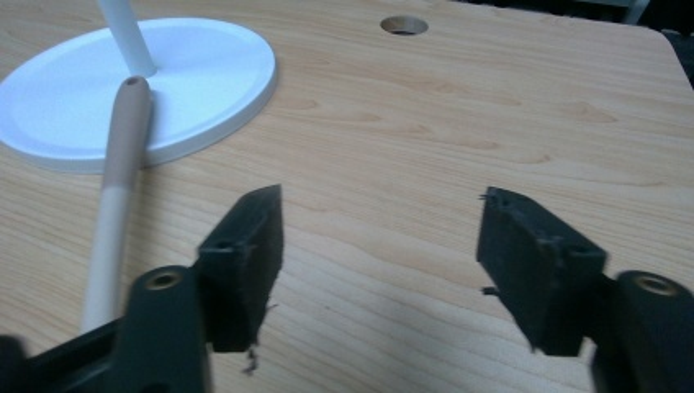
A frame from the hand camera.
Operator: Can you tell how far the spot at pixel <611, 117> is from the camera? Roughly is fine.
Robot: 26 centimeters from the camera.
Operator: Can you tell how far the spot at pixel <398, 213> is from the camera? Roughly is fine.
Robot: 20 centimeters from the camera.
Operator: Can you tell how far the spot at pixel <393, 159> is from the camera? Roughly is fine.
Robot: 23 centimeters from the camera.
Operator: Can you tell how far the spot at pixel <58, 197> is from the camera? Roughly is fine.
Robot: 21 centimeters from the camera.
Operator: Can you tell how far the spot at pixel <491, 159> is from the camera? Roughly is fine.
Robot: 23 centimeters from the camera.
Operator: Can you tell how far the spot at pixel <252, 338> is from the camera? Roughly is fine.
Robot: 7 centimeters from the camera.
